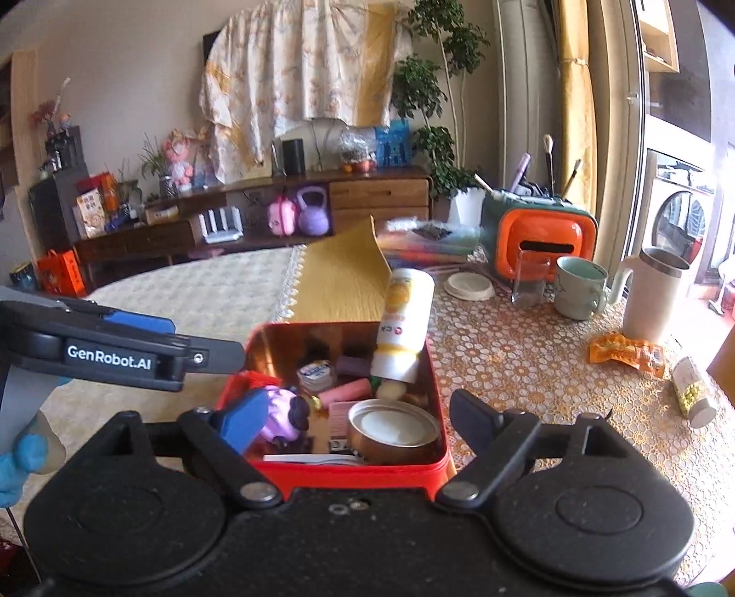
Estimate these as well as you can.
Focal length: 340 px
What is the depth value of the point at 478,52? That's 126.0 cm.
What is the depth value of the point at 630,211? That's 114.3 cm.
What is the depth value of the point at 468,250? That's 58.3 cm.
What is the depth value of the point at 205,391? That's 36.1 cm.
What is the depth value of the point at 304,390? That's 34.7 cm.
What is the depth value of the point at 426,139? That's 159.1 cm.
